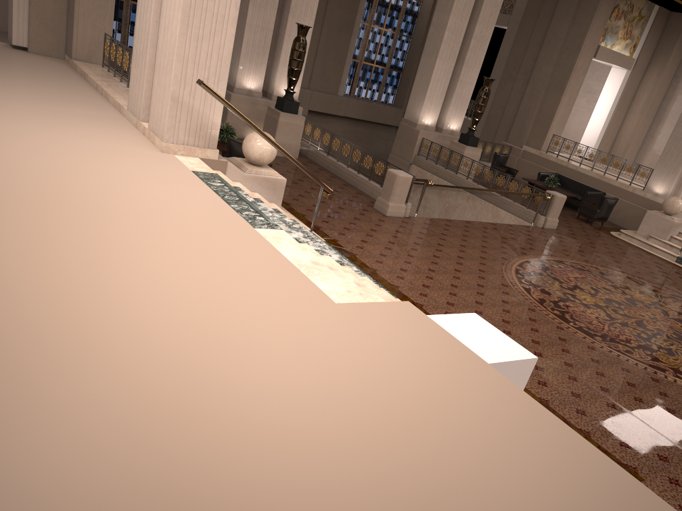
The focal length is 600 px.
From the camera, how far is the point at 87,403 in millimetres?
2831

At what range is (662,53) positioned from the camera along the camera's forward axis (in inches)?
863

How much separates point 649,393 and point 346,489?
5.68m

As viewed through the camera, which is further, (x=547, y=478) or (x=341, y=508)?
(x=547, y=478)

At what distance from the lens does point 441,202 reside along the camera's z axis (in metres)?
17.0

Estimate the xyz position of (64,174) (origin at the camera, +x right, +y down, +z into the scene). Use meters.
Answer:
(-2.69, -0.78, 5.94)

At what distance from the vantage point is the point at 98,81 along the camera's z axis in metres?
10.5

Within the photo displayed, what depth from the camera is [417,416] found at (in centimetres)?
346

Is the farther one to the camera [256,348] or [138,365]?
[256,348]

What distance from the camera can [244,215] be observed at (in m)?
6.19

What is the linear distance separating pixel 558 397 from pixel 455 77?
44.9ft

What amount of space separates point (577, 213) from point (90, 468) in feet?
56.1

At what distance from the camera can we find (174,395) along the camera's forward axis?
10.0 ft

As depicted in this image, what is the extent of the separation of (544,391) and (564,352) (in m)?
1.34

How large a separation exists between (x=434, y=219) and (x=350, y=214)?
2165mm

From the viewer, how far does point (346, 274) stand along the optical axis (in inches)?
241

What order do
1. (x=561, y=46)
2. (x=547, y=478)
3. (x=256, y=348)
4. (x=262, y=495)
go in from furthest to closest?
(x=561, y=46) > (x=256, y=348) > (x=547, y=478) > (x=262, y=495)

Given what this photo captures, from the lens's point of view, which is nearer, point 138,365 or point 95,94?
point 138,365

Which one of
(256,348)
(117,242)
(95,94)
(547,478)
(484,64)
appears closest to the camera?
(547,478)

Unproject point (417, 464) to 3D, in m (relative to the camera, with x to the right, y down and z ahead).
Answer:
(0.40, 1.09, 3.03)

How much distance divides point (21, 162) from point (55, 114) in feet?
8.00

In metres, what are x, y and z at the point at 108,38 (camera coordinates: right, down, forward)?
(-4.52, -4.20, 12.17)

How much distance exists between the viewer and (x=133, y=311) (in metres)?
3.77
